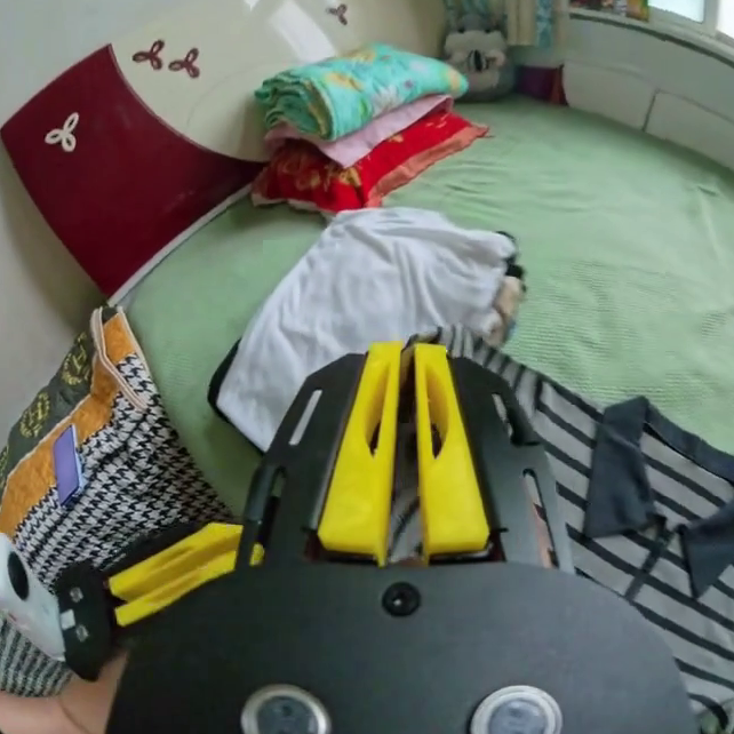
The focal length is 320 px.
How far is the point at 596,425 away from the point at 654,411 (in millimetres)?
90

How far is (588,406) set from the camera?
324mm

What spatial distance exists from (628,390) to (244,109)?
100.9cm

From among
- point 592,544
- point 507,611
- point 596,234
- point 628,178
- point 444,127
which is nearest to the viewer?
point 507,611

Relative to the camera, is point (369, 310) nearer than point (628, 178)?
Yes

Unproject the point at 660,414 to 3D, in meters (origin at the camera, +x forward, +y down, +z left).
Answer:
(0.288, 0.064, -0.363)

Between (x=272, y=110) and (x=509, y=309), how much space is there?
0.724 m

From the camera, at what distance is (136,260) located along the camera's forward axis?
0.664m

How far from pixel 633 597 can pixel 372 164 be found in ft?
2.890

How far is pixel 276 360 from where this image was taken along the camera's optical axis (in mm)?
363

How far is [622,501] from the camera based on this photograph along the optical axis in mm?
262

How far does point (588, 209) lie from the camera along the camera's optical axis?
51.1 centimetres

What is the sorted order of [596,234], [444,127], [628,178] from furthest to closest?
[444,127] > [628,178] > [596,234]

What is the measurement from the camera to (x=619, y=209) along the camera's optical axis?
0.497 m

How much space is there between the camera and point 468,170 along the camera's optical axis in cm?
67.7

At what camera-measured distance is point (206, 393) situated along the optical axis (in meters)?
0.491

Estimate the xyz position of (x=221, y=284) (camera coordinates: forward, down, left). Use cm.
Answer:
(61.2, -16.5, 30.2)

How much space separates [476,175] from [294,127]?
17.71 inches

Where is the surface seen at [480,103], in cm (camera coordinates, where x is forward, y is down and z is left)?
(95.3, -105.0, -41.6)

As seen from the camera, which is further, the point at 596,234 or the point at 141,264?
the point at 141,264

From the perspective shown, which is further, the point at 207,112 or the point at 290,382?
the point at 207,112

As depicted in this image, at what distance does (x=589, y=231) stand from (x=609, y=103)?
92.2cm

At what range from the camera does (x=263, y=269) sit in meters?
0.609
